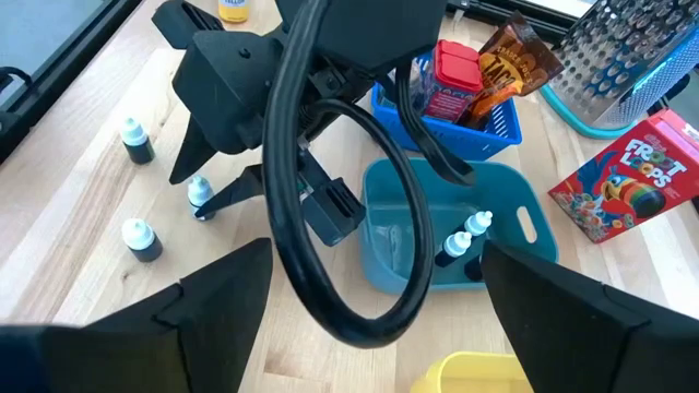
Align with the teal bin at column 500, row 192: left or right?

right

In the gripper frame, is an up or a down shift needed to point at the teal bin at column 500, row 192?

down

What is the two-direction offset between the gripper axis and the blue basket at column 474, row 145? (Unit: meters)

0.116 m to the right; 0.023 m down

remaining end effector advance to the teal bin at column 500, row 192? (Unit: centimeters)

about 21.1 cm

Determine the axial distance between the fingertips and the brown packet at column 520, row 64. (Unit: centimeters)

about 26.6 cm

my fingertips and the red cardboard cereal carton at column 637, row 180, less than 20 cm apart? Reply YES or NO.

NO

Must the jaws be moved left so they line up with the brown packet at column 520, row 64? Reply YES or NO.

NO

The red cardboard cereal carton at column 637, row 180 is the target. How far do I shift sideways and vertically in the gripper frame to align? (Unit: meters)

0.251 m to the right; 0.044 m down

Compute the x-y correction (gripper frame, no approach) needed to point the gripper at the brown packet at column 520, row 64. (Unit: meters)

0.155 m to the right; 0.053 m up

